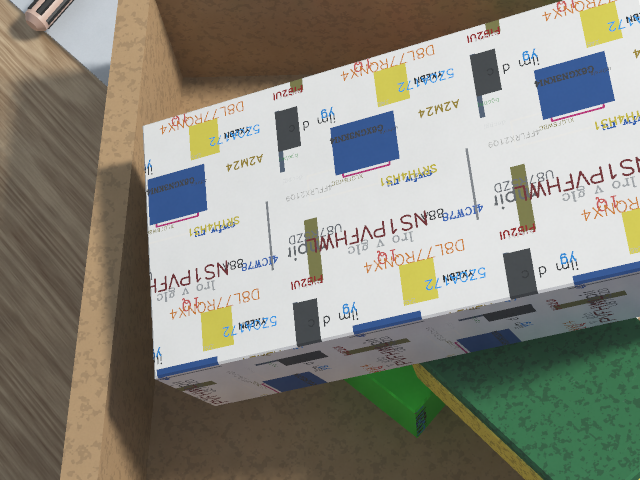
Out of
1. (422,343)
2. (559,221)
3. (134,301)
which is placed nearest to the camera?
(559,221)

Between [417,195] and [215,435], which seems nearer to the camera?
[417,195]

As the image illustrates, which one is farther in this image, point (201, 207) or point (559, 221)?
point (201, 207)

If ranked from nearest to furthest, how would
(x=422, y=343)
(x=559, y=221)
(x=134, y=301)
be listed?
(x=559, y=221) < (x=422, y=343) < (x=134, y=301)

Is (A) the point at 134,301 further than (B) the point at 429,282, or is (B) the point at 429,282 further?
(A) the point at 134,301

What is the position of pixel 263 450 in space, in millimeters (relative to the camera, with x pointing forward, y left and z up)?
(520, 24, -88)

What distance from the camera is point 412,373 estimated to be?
0.49m

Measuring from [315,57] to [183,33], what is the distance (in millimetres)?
63

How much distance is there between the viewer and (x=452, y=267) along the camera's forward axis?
0.41 m

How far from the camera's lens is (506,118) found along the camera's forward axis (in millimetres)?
418

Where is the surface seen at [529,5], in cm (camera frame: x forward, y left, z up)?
(54.1, -9.2, 10.3)

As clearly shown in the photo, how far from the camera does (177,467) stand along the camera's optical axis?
520mm

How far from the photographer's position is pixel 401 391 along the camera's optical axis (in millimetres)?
488

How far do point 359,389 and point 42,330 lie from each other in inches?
5.83

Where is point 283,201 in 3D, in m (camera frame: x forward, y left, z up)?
(0.442, 0.013, 0.014)

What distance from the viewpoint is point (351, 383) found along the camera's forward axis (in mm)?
524

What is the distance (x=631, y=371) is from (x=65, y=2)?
345 millimetres

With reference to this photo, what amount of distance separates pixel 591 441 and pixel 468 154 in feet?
0.35

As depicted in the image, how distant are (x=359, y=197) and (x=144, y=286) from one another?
13.0 cm

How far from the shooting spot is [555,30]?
1.384 ft

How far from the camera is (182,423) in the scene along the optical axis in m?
0.53

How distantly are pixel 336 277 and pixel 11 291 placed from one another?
0.676ft

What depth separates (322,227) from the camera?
43.2cm
